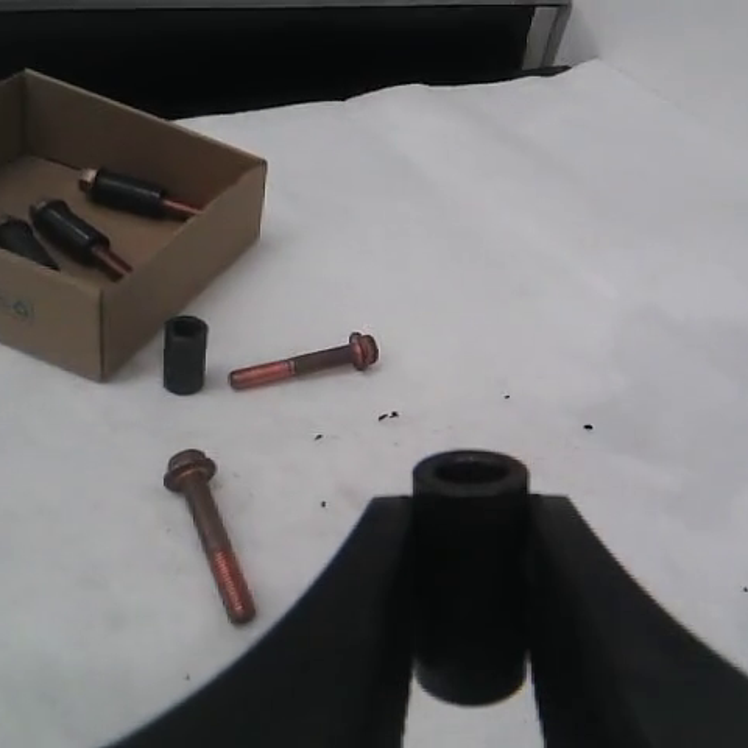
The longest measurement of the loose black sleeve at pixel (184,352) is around 36 millimeters.
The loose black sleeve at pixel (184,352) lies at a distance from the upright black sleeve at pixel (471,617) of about 263 millimeters.
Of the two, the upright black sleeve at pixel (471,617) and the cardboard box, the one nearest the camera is the upright black sleeve.
